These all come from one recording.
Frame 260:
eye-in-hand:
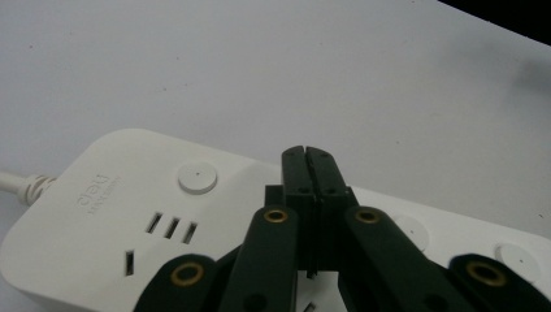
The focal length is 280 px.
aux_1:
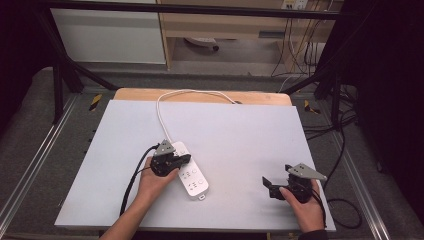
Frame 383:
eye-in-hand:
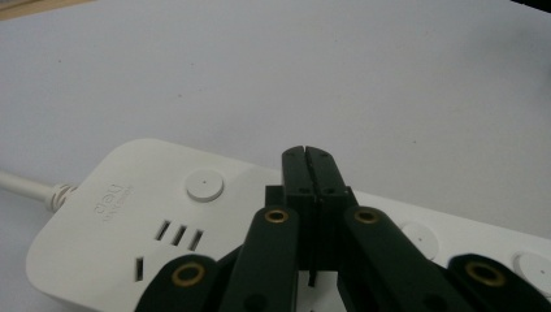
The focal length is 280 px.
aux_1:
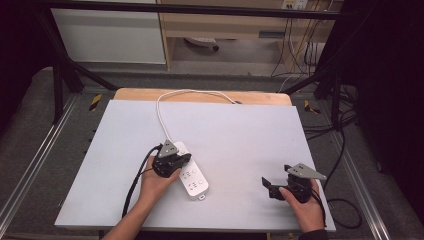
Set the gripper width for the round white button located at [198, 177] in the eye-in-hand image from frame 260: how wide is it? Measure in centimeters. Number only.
1.4

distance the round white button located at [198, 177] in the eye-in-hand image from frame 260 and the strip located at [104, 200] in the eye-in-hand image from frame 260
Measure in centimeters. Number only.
3.2

